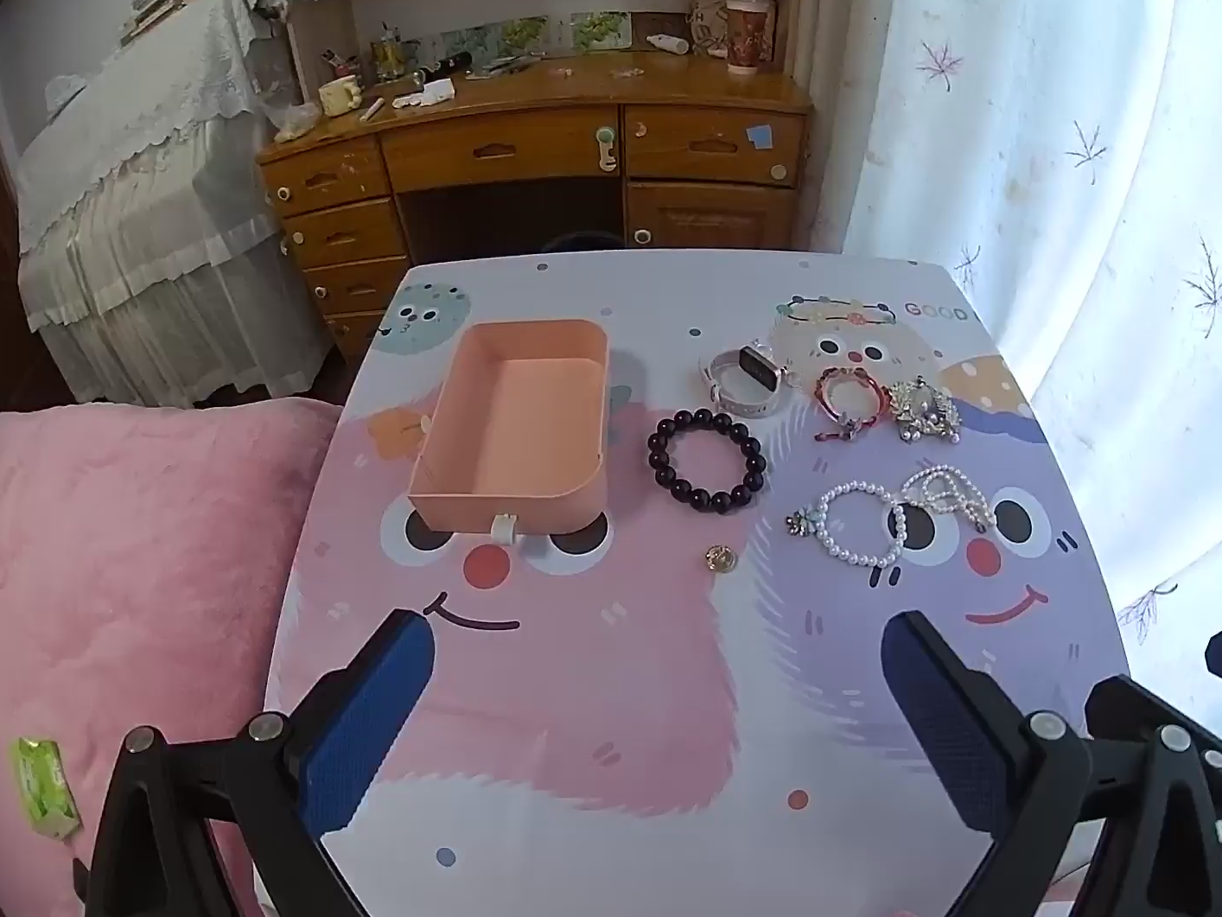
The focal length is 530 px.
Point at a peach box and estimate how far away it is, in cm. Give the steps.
Pixel: (511, 455)
Opposite edges: (429, 429), (605, 432)
Size in the image = √((605 − 429)² + (432 − 429)²) = 176 px
Actual size ≈ 13.8 cm
Depth = focal length × actual size ÷ size in the image = 530 × 13.8 ÷ 176 = 41.6 cm
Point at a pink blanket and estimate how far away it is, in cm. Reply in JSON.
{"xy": [208, 521], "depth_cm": 50.0}
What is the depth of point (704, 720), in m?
0.292
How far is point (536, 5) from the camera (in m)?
1.007
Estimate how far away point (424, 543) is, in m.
0.361
